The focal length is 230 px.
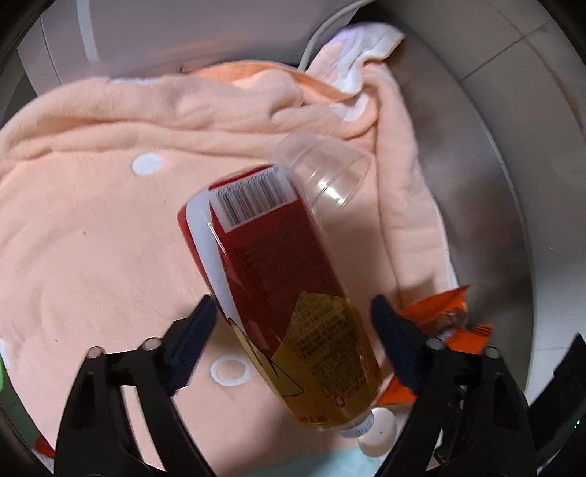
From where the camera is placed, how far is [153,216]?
12.5cm

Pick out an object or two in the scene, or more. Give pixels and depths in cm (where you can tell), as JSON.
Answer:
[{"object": "clear plastic cup", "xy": [326, 173]}, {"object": "bottle", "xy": [278, 294], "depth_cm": 8.2}, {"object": "peach towel", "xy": [110, 239], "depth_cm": 11.0}]

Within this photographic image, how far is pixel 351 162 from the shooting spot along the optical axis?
0.184 m

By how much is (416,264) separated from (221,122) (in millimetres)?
194

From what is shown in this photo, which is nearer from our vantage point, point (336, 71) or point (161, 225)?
point (161, 225)

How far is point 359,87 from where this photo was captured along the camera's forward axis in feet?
0.573

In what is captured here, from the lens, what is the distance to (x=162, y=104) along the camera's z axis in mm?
110

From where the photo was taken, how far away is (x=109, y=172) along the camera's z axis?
0.115 metres

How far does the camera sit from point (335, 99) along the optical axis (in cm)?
18.3

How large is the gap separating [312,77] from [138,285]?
20.9cm

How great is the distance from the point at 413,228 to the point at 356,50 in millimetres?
180

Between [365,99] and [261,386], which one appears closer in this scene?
[261,386]

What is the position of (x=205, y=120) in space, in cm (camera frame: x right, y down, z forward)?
(-6.0, -7.8, 12.9)

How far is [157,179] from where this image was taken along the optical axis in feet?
0.425

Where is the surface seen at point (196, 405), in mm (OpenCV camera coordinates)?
(-66, 111, 108)

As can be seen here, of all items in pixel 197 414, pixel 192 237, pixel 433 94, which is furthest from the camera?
pixel 433 94

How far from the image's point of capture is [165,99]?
10.9 centimetres

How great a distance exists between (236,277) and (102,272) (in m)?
0.105
